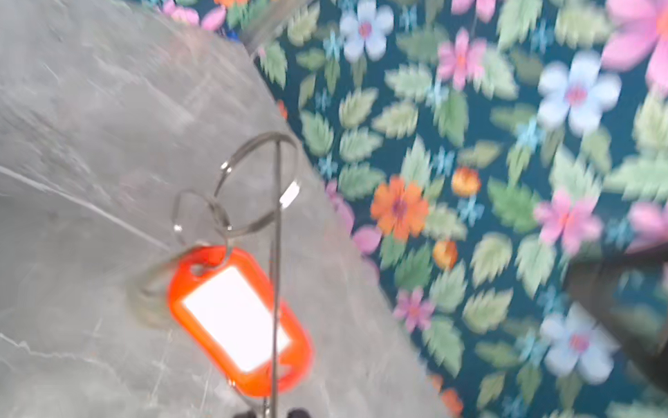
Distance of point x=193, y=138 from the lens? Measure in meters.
The camera sees point x=193, y=138 at a depth of 0.494 m.
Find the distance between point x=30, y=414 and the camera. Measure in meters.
The camera sees point x=30, y=414 at a depth of 0.243 m.
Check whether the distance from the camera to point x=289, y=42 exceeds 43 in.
no
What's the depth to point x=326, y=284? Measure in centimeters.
Looking through the camera, point x=326, y=284 is about 56.5 cm away.
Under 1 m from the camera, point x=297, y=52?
yes
